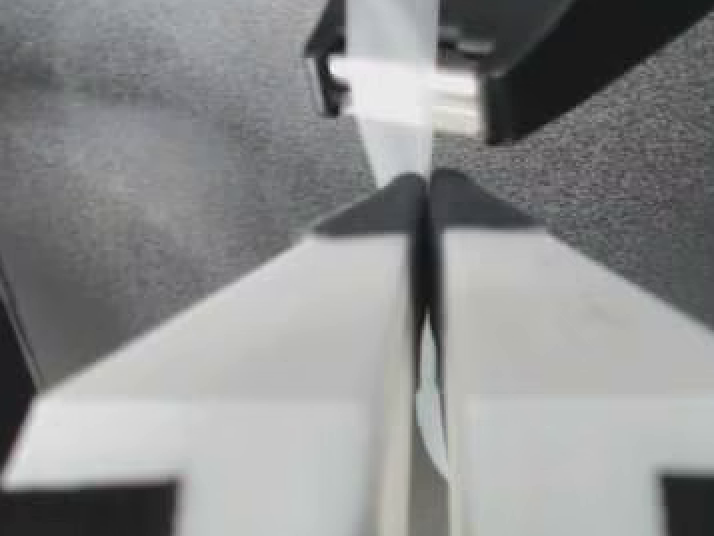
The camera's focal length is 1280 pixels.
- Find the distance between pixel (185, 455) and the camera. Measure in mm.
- 64mm
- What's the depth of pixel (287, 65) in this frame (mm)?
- 279mm
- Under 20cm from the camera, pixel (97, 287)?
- nope
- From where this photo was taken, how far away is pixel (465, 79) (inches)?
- 6in
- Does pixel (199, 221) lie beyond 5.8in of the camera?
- yep
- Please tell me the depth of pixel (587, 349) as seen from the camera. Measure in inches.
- 3in
